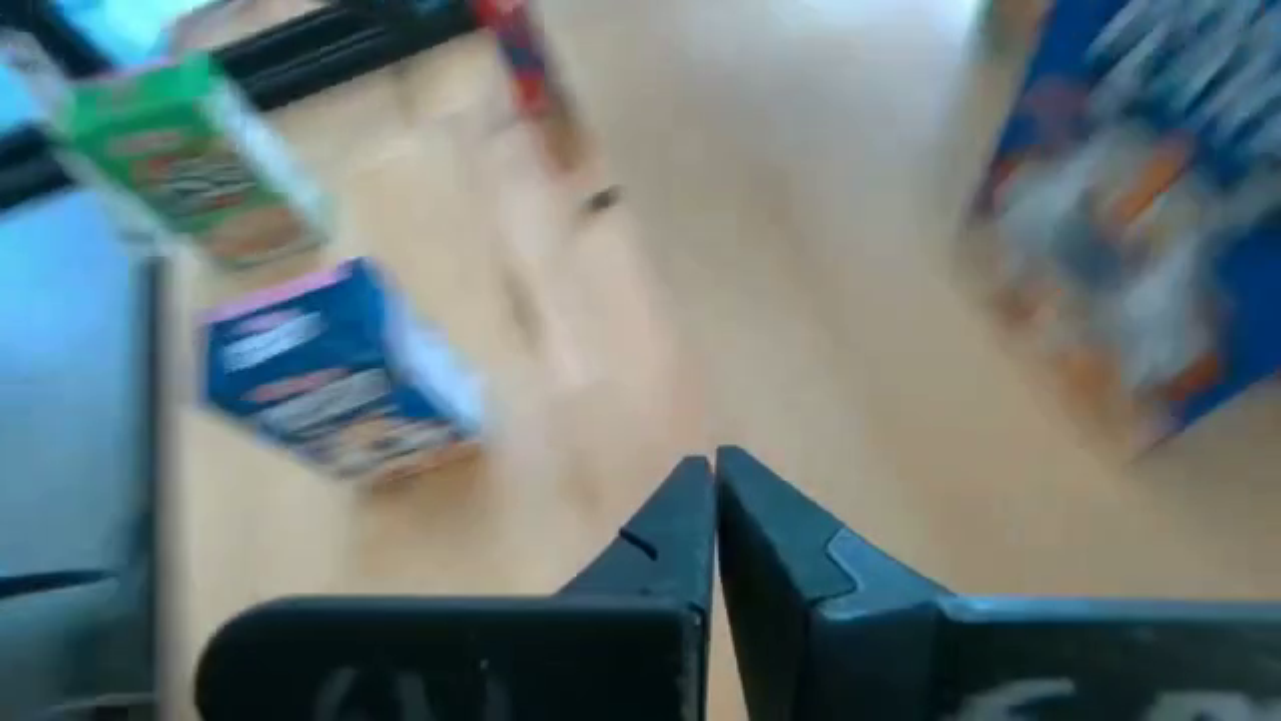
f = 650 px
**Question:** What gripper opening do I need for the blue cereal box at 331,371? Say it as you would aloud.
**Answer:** nine centimetres

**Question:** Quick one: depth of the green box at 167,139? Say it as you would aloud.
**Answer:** thirty-four centimetres

